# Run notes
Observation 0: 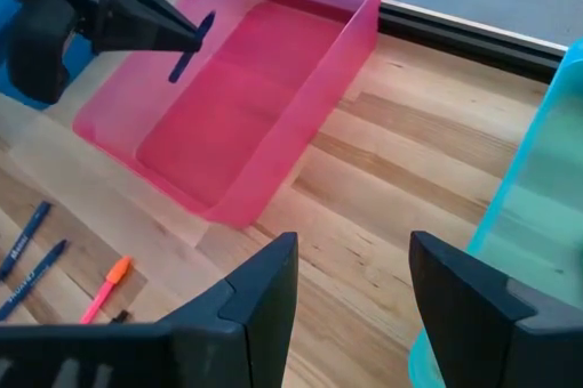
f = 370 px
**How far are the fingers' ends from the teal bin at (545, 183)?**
23.6 centimetres

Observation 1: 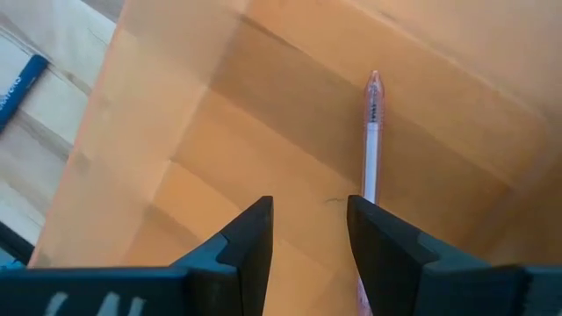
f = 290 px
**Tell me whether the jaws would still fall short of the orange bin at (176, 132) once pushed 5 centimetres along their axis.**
yep

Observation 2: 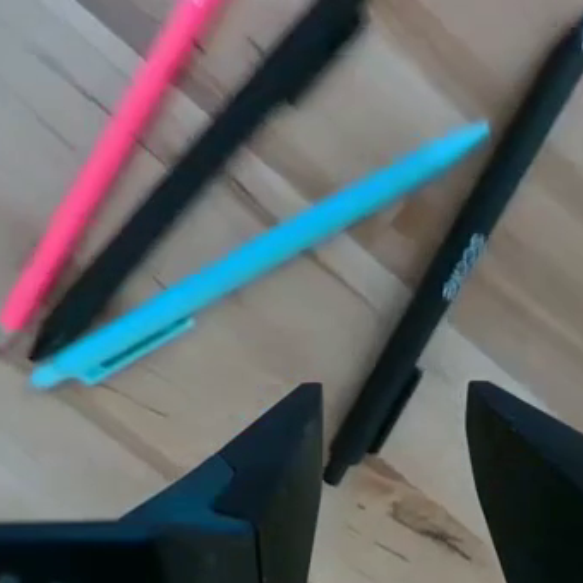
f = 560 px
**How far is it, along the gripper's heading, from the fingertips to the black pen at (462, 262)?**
5.2 centimetres

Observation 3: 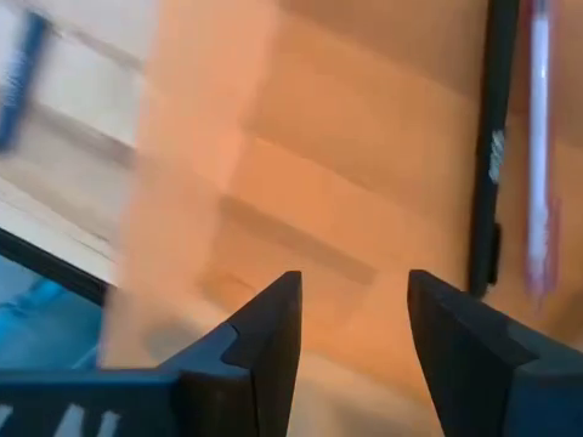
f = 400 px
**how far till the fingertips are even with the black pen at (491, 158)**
5.8 centimetres

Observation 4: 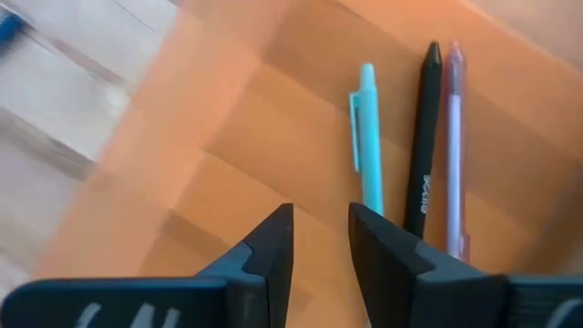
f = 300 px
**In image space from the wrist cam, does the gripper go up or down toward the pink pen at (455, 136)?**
up

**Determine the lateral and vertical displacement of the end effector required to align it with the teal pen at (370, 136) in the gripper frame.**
right: 2.4 centimetres, then up: 1.8 centimetres

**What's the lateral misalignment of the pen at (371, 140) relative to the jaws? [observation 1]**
right: 3.3 centimetres

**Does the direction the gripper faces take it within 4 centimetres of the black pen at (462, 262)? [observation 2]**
yep

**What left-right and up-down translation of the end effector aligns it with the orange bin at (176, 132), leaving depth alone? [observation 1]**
left: 8.0 centimetres, then up: 1.0 centimetres

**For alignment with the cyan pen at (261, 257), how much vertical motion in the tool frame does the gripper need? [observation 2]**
up: 1.5 centimetres

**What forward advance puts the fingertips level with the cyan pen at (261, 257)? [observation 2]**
5.6 centimetres

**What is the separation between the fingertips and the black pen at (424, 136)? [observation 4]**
6.8 centimetres

